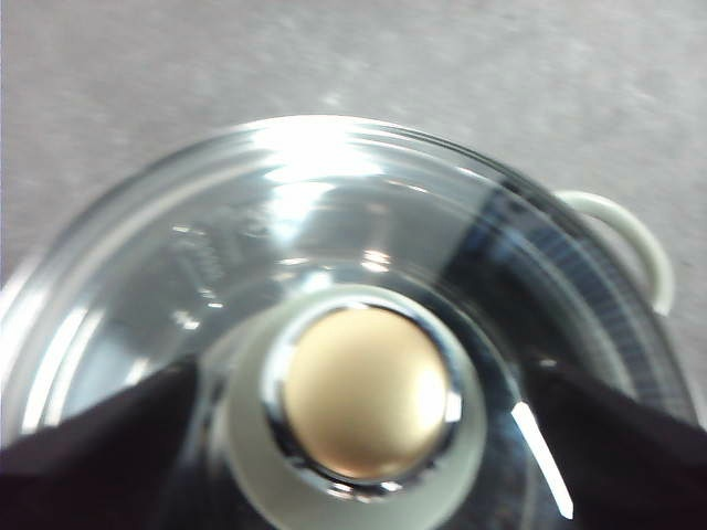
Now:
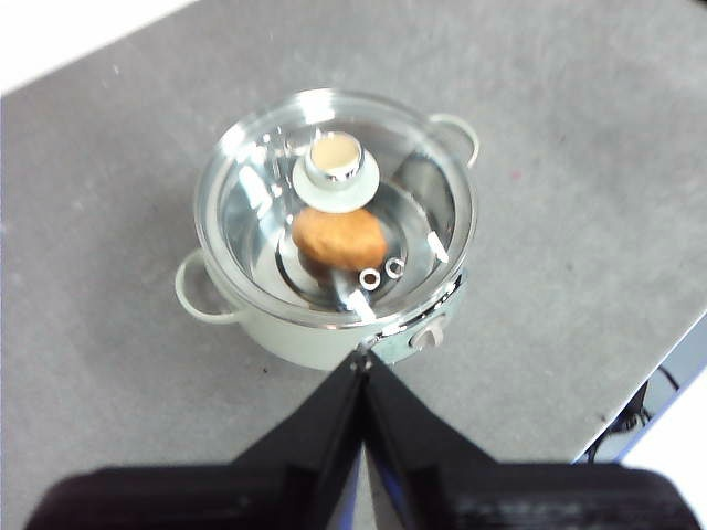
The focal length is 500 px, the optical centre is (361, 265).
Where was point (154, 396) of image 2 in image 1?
out of view
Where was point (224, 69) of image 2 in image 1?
[174, 33]
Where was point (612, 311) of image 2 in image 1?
out of view
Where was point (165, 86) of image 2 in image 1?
[67, 51]
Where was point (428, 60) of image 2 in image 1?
[512, 60]
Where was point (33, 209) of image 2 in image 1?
out of view
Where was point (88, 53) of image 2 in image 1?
out of view
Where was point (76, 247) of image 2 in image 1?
out of view
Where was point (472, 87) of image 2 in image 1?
[582, 116]
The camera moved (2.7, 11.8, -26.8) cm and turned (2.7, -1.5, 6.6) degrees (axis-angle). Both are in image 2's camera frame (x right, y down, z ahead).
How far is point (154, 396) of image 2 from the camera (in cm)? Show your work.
Match in image 1: out of view, so can't triangulate
Depth ~ 49.4 cm
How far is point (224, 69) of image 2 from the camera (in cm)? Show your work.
Match in image 1: (174, 33)
Lens distortion: small
With the camera's turn undone = (174, 33) rotated by (-2.7, 1.5, -6.6) degrees = (169, 85)
Shift in x = 169 - 224 = -55 px
Pixels from centre = 169 - 361 = -192 px
Depth = (focal length * move right - pixels from centre * move ahead) / shift = (500 * 2.7 - (-192) * (-26.8)) / (-55) = (1350 - 5145.6) / (-55) = -3795.6 / (-55) = 69.0 cm
